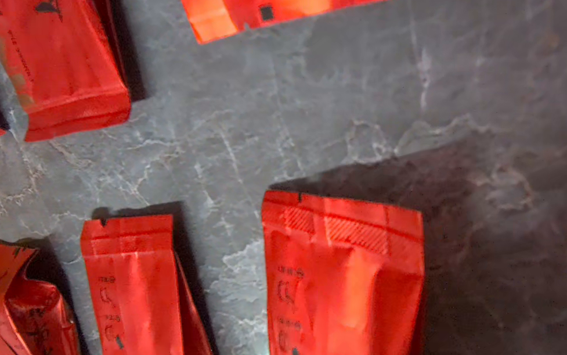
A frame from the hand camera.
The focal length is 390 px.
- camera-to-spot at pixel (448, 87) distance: 83 mm
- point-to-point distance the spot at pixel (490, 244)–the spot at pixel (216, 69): 88 mm
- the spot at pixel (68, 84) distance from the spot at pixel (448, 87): 121 mm
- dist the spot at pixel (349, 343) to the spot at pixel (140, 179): 97 mm
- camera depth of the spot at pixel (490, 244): 83 mm
